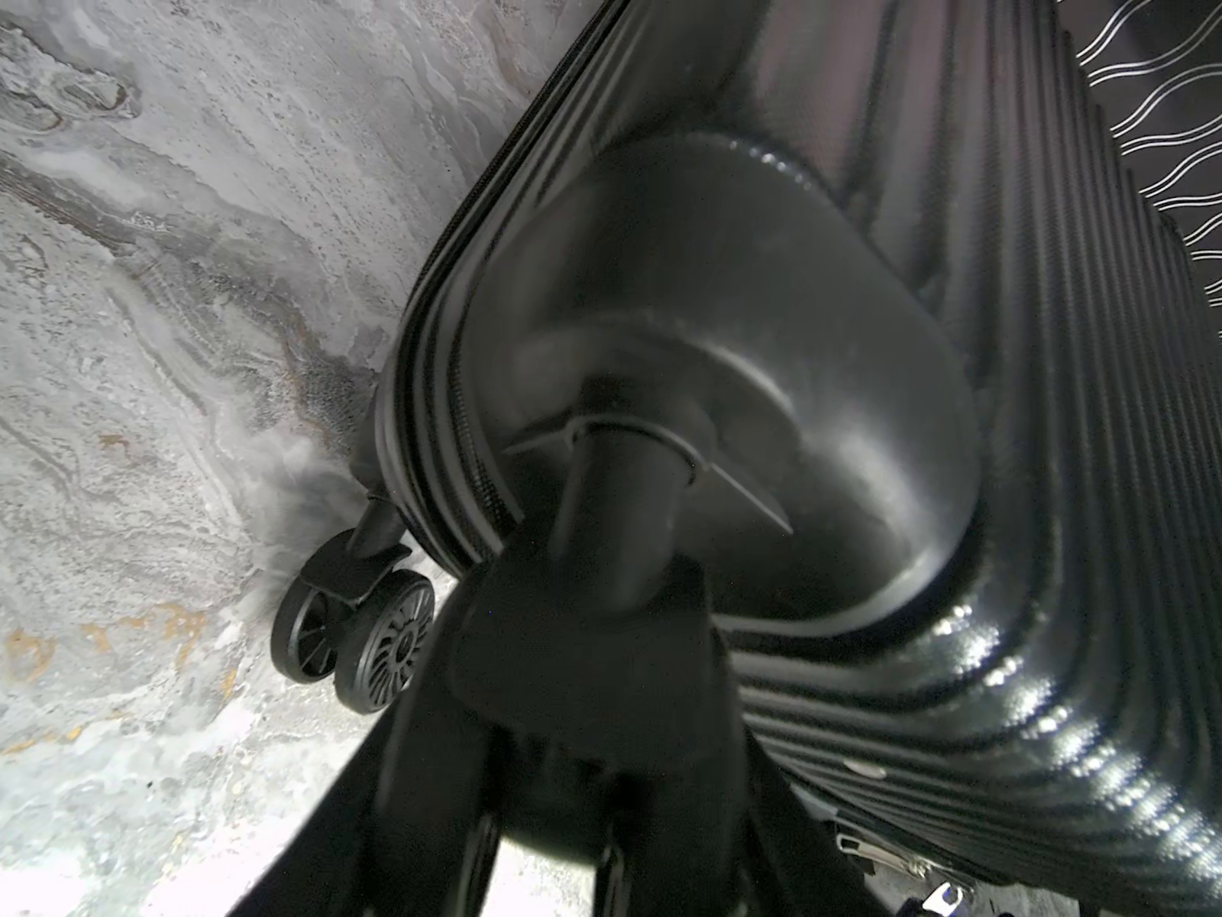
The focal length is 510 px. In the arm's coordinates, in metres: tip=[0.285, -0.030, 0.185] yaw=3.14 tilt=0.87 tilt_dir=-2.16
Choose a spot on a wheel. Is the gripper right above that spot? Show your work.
Wheel: at (311, 616)
Where the gripper would land: (379, 641)
Error right in the image ≈ -0.025 m
Error up in the image ≈ 0.010 m
Image right, in the arm's axes = (cos(yaw), sin(yaw)) = (cos(3.14), sin(3.14)) = (-1.000, 0.002)
Image up, in the arm's axes = (-sin(yaw), cos(yaw)) = (-0.002, -1.000)
Move = error right × image right + error up × image up = -0.025 × (-1.000, 0.002) + 0.010 × (-0.002, -1.000) = (0.025, -0.010) m
Goal = tip + move = (0.285, -0.030) + (0.025, -0.010) = (0.310, -0.040) m
Length of the move = √(0.025² + (-0.010)²) = 0.027 m
Lined up (within 0.02 m)? 0.027 ≥ 0.02, so no
